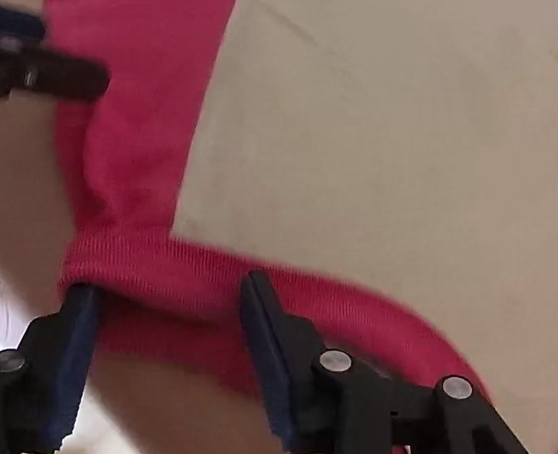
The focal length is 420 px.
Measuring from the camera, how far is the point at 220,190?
0.16 m

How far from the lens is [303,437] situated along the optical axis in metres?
0.07

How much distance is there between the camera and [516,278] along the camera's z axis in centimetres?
17.0

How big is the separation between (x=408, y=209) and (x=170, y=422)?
0.12m

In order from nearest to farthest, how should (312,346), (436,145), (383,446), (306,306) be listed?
1. (383,446)
2. (312,346)
3. (306,306)
4. (436,145)

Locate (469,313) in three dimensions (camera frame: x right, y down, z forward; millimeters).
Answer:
(80, 37, 159)

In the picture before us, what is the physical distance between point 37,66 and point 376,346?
0.15 meters

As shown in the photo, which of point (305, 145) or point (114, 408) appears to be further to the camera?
point (305, 145)

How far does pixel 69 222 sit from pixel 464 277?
6.36 inches

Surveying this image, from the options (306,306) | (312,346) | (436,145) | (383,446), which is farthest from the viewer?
(436,145)

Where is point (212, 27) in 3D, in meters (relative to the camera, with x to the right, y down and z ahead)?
(-0.032, -0.105, 0.202)

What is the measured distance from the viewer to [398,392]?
8.5 cm

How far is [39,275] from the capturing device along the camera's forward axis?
0.13 meters

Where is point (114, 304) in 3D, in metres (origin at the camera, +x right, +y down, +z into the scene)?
(-0.051, 0.026, 0.125)

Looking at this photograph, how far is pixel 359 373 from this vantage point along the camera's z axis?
0.08 meters

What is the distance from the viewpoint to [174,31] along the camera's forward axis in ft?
0.65

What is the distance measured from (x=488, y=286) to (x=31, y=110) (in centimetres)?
22.1

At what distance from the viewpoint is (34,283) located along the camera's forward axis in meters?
0.13

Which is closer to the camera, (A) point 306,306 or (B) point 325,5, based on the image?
(A) point 306,306

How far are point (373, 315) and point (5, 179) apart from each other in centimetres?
15.4

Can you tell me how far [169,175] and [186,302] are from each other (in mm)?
55

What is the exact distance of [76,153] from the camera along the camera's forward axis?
0.15m

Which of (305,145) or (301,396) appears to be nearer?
(301,396)
